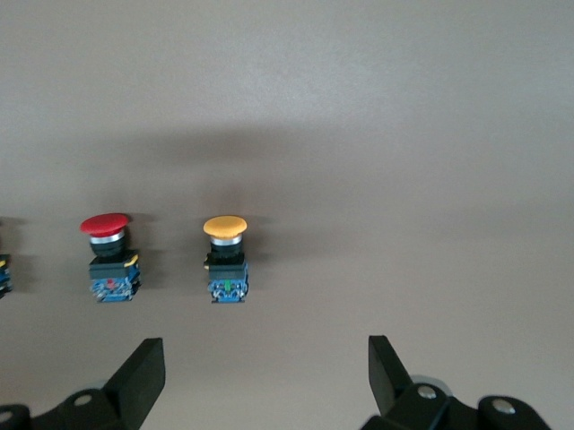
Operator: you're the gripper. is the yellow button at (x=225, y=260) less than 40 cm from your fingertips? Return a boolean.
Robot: True
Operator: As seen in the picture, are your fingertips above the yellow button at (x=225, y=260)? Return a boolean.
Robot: False
